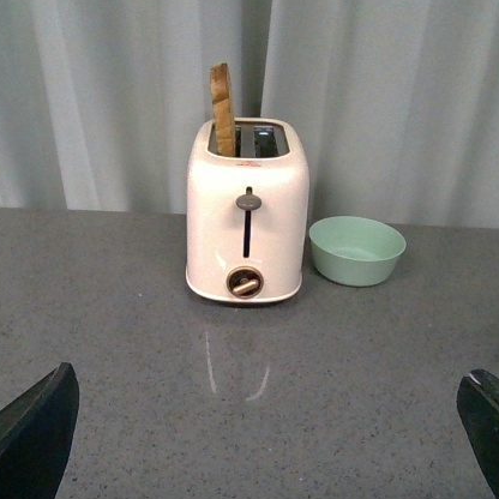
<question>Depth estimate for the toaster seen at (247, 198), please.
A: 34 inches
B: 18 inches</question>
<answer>B: 18 inches</answer>
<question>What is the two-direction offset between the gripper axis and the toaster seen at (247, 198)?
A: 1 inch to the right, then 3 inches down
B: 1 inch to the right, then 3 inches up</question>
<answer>A: 1 inch to the right, then 3 inches down</answer>
